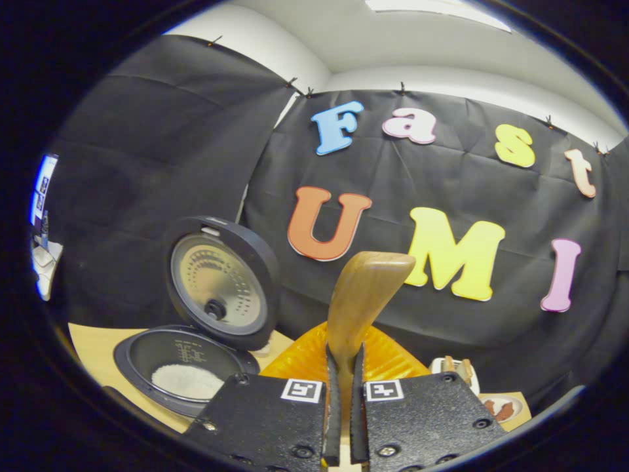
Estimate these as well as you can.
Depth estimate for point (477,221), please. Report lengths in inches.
22.7
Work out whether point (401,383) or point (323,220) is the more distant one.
point (323,220)
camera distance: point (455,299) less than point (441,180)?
Yes
